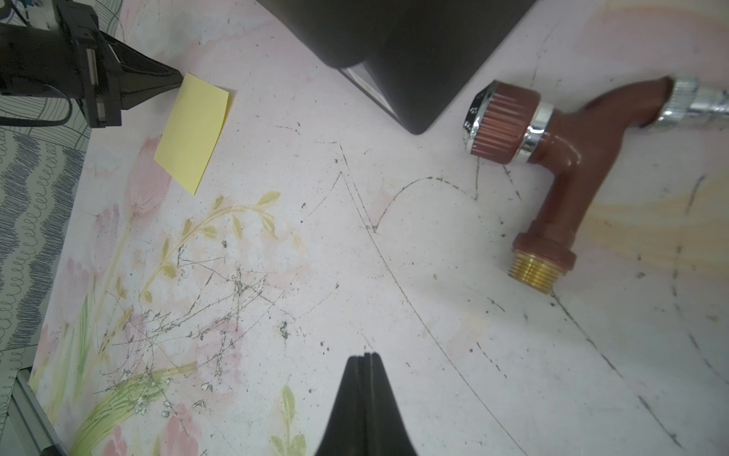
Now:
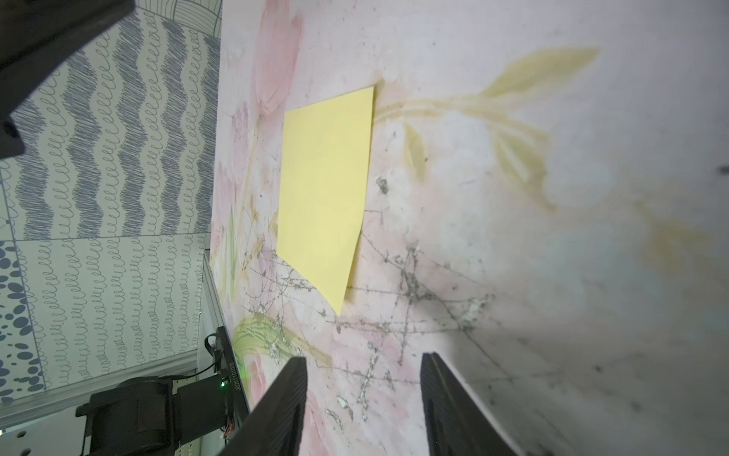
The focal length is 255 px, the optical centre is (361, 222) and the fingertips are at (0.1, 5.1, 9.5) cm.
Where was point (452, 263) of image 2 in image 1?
[253, 269]
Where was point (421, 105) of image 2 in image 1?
[238, 207]
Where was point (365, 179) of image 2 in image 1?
[216, 242]
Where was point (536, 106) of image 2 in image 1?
[271, 208]
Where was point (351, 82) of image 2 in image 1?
[206, 197]
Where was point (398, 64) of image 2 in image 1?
[228, 190]
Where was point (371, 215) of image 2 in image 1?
[219, 260]
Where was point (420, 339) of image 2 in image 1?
[245, 310]
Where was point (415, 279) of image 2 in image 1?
[241, 283]
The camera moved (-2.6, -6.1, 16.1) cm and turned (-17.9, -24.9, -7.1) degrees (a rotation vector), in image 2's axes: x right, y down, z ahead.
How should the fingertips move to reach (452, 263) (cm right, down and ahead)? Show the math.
In image 1: (253, 269)
Lens distortion: small
With the camera's turn undone = (253, 269) rotated by (17.9, 24.9, 7.1) degrees = (371, 181)
Disparity in y = 181 - 263 = -82 px
Pixels from centre = 181 - 222 = -41 px
Depth = (focal length × move down - pixels from centre × move ahead) / disparity = (255 × (-6.1) - (-41) × 16.1) / (-82) = (-1555.5 - (-660.1)) / (-82) = -895.4 / (-82) = 10.9 cm
Right of the camera = (x - centre x) × depth / focal length = (452 - 361) × 10.9 / 255 = 3.9 cm
Down from the camera = (y - centre y) × depth / focal length = (263 - 222) × 10.9 / 255 = 1.8 cm
From the fingertips = (right, down, depth) - fingertips = (3.9, 1.8, 10.9) - (0.1, 5.1, 9.5) = (3.8, -3.3, 1.4) cm
Between the fingers? no
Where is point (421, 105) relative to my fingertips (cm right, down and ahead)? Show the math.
In image 1: (238, 207)
Lens distortion: small
With the camera's turn undone = (238, 207) rotated by (17.9, 24.9, 7.1) degrees = (361, 119)
Disparity in x = 361 - 421 = -60 px
Pixels from centre = 361 - 361 = 0 px
Depth = (focal length × move right - pixels from centre × move ahead) / disparity = (255 × (-2.6) - 0 × 16.1) / (-60) = (-663 - 0) / (-60) = -663 / (-60) = 11.1 cm
Right of the camera ≈ 2.6 cm
Down from the camera ≈ -4.8 cm
From the fingertips = (right, down, depth) - fingertips = (2.6, -4.8, 11.1) - (0.1, 5.1, 9.5) = (2.5, -9.9, 1.6) cm
Between the fingers? no
